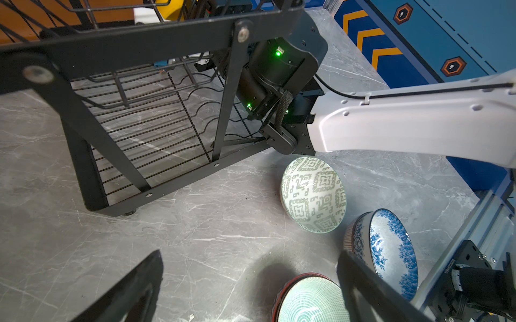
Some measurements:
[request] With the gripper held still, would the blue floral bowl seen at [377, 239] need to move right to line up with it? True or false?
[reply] false
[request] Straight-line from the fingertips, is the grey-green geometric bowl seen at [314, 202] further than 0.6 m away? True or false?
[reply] false
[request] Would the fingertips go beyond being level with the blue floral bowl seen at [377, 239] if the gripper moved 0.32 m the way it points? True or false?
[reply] true
